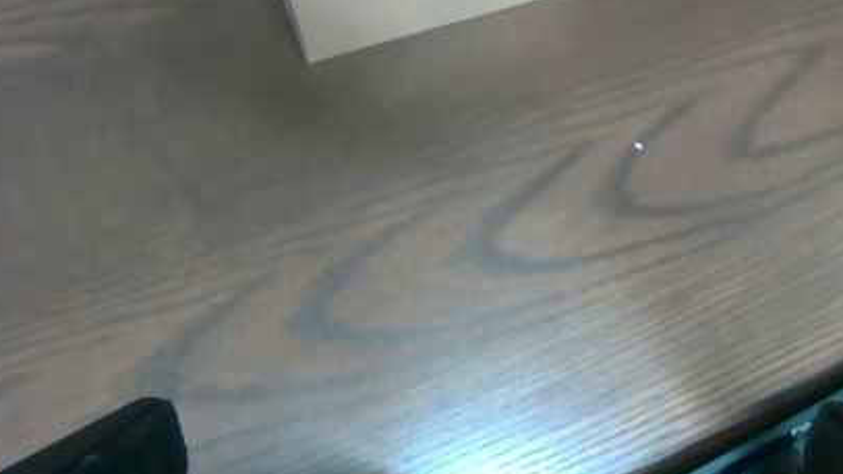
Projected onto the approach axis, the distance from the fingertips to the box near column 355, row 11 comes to 32 cm.
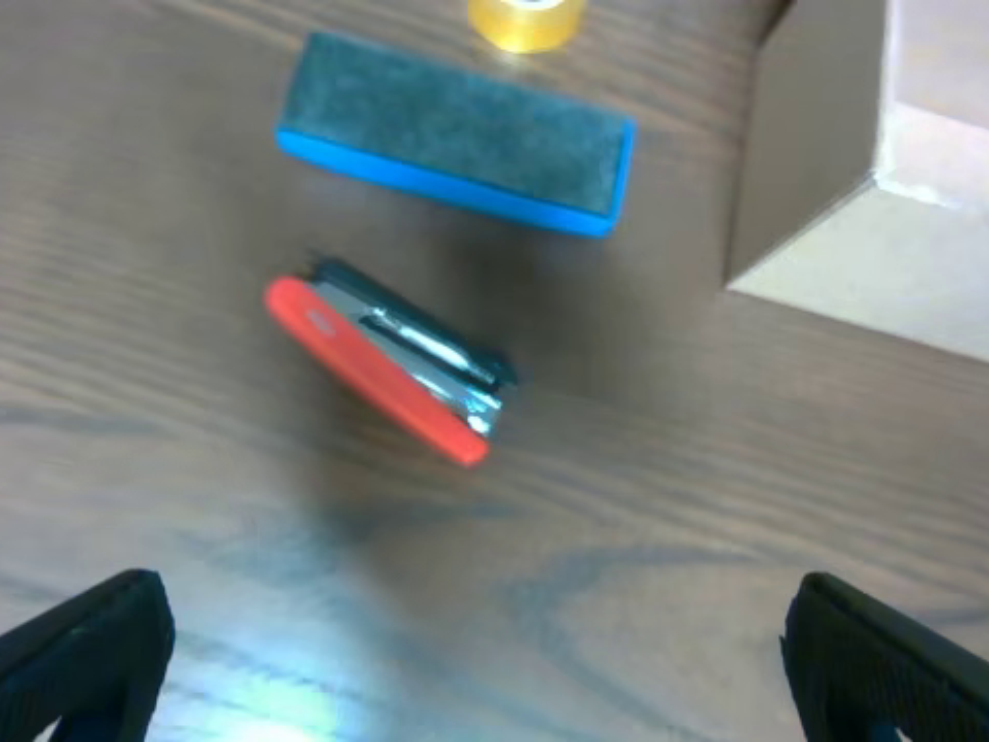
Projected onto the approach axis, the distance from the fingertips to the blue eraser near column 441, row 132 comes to 22 cm.
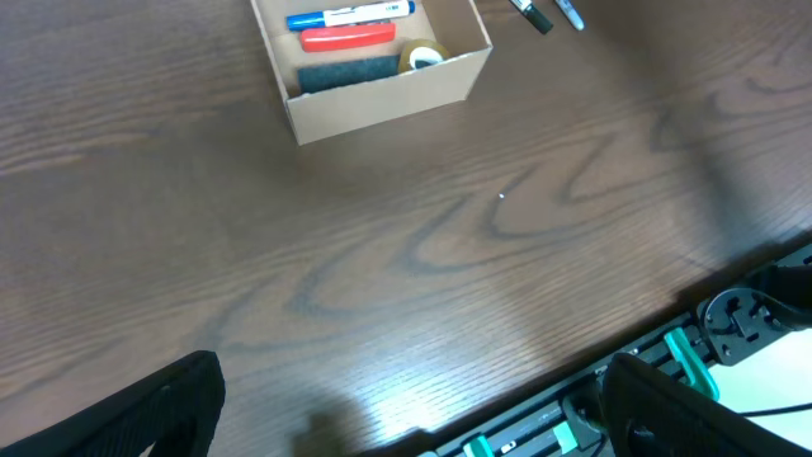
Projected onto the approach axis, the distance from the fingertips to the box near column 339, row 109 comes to 32 cm.
